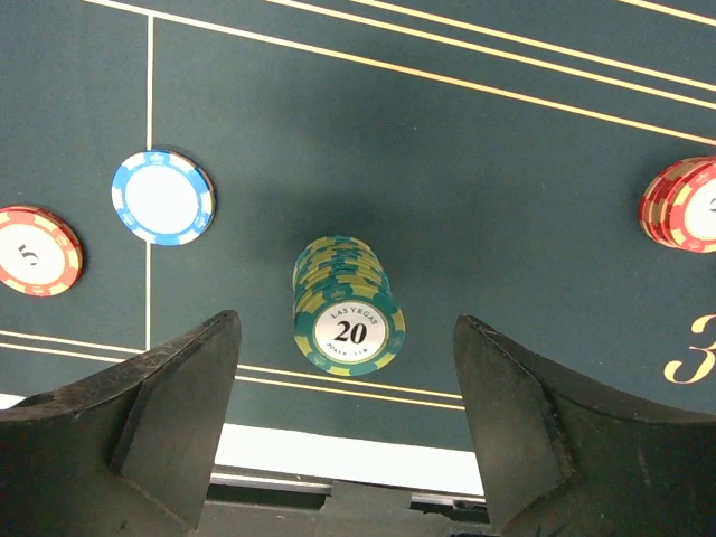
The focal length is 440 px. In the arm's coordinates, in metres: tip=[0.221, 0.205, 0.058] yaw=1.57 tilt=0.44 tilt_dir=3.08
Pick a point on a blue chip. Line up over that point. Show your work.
Blue chip: at (162, 192)
Where the gripper would land: (346, 310)
Gap right in the picture ≈ -0.074 m
Gap up in the picture ≈ 0.033 m
Picture right, in the arm's axes = (cos(yaw), sin(yaw)) = (cos(1.57), sin(1.57)) = (0.001, 1.000)
Picture up, in the arm's axes = (-sin(yaw), cos(yaw)) = (-1.000, 0.001)
Move = gap right × picture right + gap up × picture up = -0.074 × (0.001, 1.000) + 0.033 × (-1.000, 0.001) = (-0.033, -0.074) m
Target = tip + move = (0.221, 0.205) + (-0.033, -0.074) = (0.188, 0.131) m
Length of the move = √((-0.033)² + (-0.074)²) = 0.081 m
Lined up before the move (within 0.02 m)? 0.081 ≥ 0.02, so no
